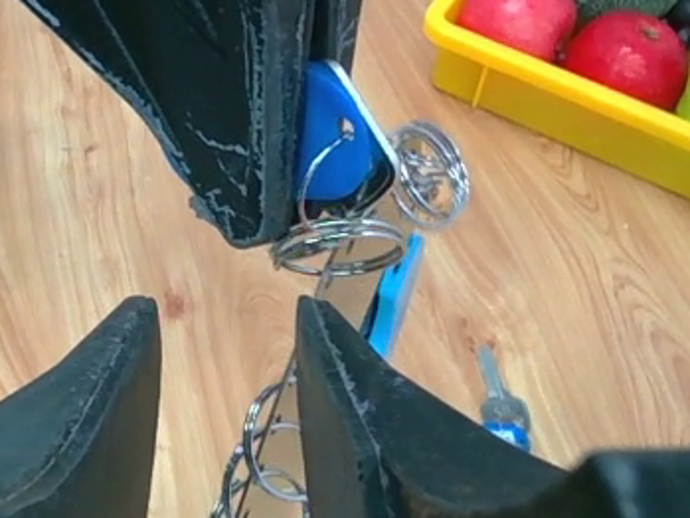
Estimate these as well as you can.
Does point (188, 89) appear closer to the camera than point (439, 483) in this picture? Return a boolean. False
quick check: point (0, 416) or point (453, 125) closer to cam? point (0, 416)
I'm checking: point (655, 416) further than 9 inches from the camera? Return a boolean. True
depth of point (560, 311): About 20 inches.
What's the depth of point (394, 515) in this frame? Its depth is about 3 inches.
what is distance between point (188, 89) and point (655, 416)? Somewhere around 16 inches.
